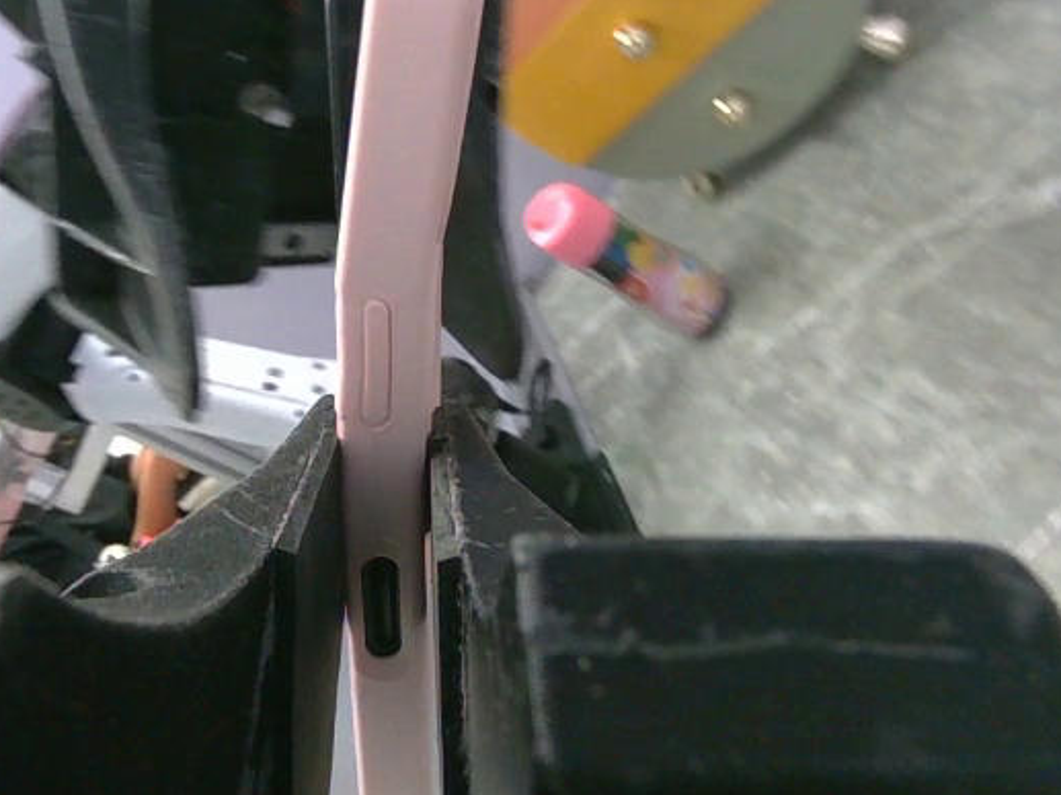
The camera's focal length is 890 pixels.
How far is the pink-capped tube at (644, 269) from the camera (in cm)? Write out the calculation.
Real size ≈ 13.8 cm
Endpoints: (531, 199), (721, 318)
Apparent size = √((721 − 531)² + (318 − 199)²) = 224 px
Distance = focal length × real size ÷ apparent size = 890 × 13.8 ÷ 224 = 54.8 cm
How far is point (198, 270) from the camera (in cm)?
26.2
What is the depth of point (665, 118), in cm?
56.2
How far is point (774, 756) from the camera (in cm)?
3.0
